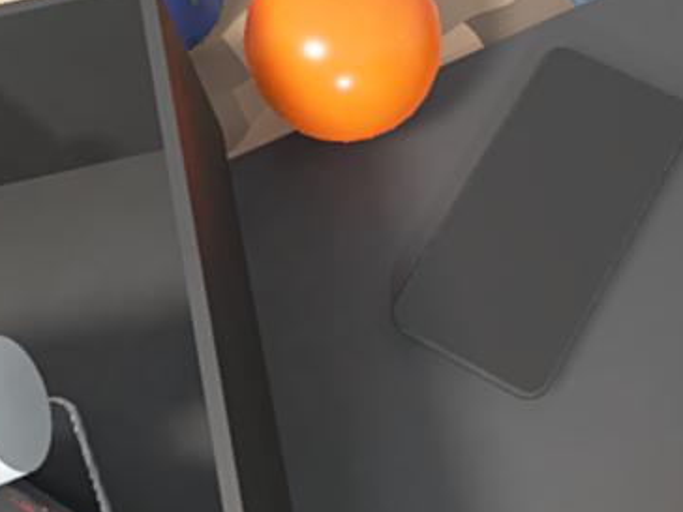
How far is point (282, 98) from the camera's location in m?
0.425

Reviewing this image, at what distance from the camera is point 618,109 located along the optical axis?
454 millimetres

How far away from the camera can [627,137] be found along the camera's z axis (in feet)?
1.473

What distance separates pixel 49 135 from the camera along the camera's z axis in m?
0.448

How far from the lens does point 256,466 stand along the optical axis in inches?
13.62

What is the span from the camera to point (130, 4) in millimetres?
377

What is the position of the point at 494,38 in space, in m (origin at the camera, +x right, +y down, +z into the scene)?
(0.072, -0.102, 0.484)

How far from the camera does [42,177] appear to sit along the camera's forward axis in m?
0.479

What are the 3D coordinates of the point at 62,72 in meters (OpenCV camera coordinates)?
(-0.107, -0.071, 0.407)

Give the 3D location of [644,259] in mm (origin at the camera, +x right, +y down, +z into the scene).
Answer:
(130, 2, 437)

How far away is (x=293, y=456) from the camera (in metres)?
0.423

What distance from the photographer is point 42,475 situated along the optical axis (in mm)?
422
